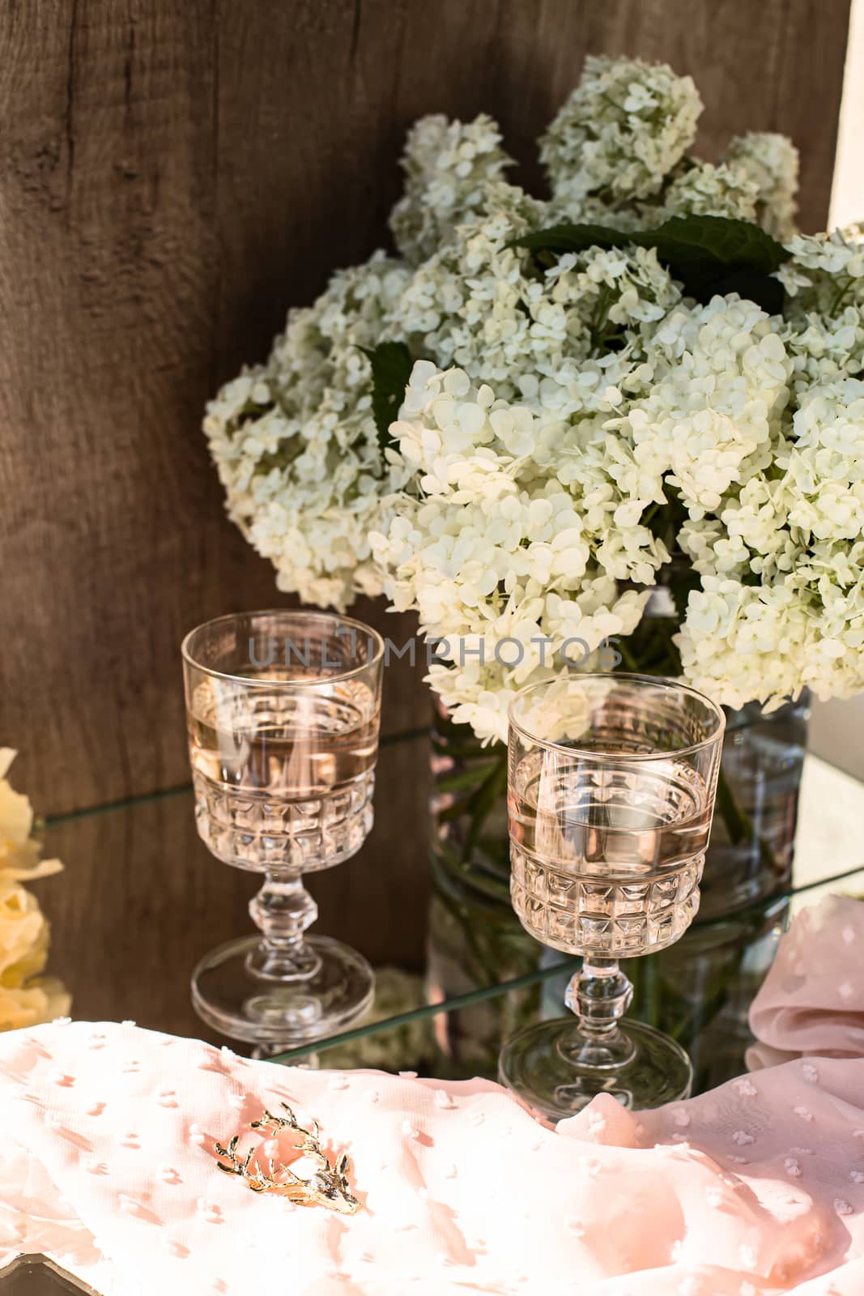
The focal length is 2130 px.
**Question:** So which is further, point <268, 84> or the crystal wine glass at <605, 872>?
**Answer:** point <268, 84>

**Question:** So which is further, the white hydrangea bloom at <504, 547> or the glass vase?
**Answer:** the glass vase

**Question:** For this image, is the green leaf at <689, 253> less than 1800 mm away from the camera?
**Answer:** yes

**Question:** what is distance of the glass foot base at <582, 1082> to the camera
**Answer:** about 764 mm

